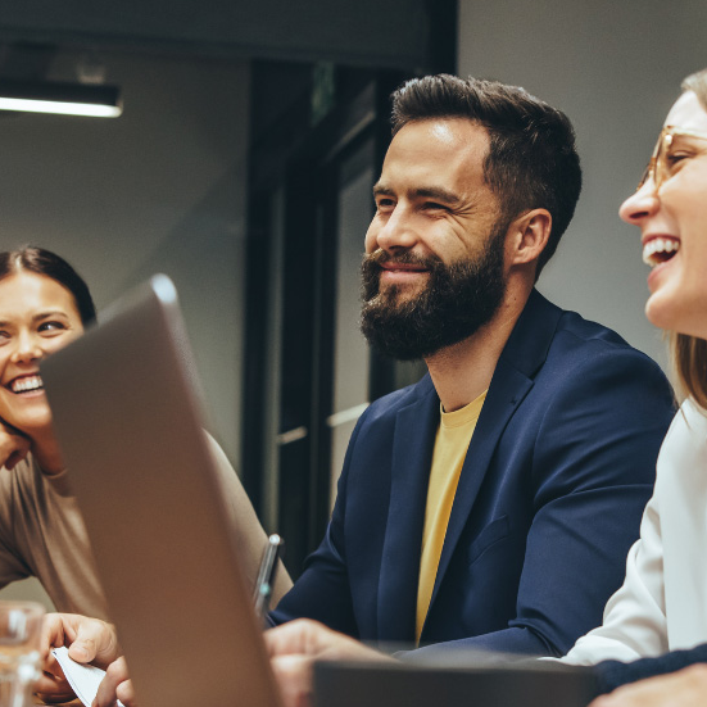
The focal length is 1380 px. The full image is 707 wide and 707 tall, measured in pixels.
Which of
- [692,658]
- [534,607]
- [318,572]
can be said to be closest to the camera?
[692,658]

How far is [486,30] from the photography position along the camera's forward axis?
4.31 meters

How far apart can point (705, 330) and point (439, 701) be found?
113 centimetres

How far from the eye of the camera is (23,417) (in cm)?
251

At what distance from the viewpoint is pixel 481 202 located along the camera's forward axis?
234 centimetres

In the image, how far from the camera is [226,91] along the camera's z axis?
13.6 feet

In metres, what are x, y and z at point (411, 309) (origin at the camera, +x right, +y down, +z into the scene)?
(0.09, -0.07, 2.26)

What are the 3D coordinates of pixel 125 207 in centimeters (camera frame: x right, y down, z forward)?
(-66, -42, 402)

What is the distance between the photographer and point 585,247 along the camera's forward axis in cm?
425

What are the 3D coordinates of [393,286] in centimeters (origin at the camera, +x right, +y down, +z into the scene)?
(7, -11, 235)

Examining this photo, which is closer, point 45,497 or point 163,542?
point 163,542

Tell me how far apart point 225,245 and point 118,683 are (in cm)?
284

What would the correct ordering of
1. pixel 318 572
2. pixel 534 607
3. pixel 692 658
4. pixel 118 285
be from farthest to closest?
pixel 118 285 → pixel 318 572 → pixel 534 607 → pixel 692 658

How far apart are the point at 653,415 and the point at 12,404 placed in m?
1.23

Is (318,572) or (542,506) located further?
(318,572)

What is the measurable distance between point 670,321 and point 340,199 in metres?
2.76

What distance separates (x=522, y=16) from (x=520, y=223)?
2.16m

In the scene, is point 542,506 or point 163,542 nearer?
point 163,542

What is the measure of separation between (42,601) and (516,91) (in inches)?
79.3

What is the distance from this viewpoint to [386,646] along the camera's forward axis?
6.32ft

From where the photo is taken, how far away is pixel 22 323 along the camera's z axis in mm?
2652

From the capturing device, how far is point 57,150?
157 inches

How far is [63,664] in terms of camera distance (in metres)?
1.58
